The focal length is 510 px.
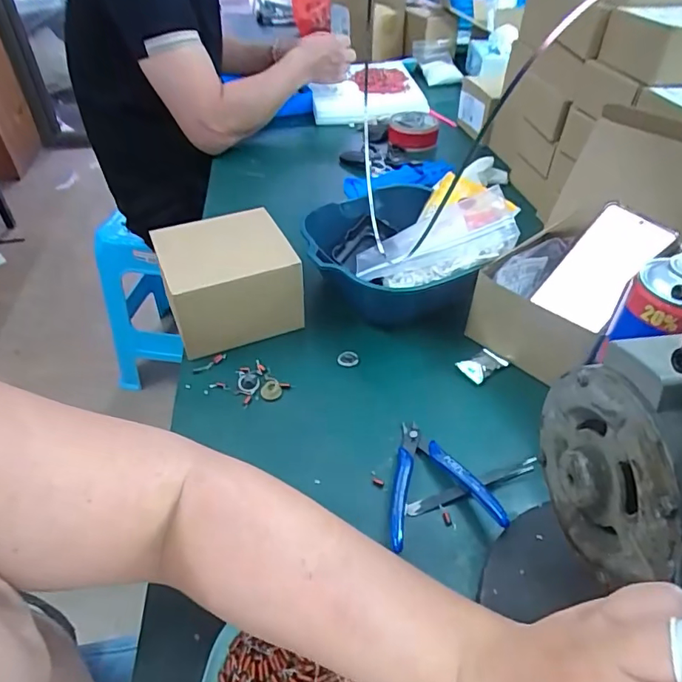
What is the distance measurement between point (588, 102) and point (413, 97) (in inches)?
18.59

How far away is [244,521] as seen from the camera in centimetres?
27.8

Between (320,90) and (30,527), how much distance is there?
98.4 cm

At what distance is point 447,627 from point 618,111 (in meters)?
0.48

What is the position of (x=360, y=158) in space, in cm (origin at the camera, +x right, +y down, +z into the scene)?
(3.3, -30.8, 85.7)

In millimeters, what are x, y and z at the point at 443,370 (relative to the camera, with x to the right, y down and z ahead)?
(105, 31, 519)

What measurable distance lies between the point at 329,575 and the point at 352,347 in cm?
30.1

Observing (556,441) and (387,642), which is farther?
(556,441)

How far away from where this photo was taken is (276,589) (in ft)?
0.85

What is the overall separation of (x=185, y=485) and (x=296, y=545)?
72 mm

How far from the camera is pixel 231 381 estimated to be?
0.51 m

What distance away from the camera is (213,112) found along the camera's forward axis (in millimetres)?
815

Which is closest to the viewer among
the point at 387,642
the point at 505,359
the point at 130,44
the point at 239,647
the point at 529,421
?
the point at 387,642

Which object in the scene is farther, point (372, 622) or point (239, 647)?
point (239, 647)

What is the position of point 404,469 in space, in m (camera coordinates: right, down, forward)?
(0.052, 0.106, 0.417)

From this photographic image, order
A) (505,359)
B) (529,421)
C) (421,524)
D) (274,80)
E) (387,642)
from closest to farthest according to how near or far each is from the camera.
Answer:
(387,642)
(421,524)
(529,421)
(505,359)
(274,80)

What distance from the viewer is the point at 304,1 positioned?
1.50 m

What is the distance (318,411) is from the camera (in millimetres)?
498

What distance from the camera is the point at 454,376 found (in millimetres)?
515

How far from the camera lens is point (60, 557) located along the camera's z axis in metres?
0.25

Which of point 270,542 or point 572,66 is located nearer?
point 270,542

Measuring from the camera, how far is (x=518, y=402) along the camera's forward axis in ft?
1.61

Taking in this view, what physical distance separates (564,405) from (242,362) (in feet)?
1.05
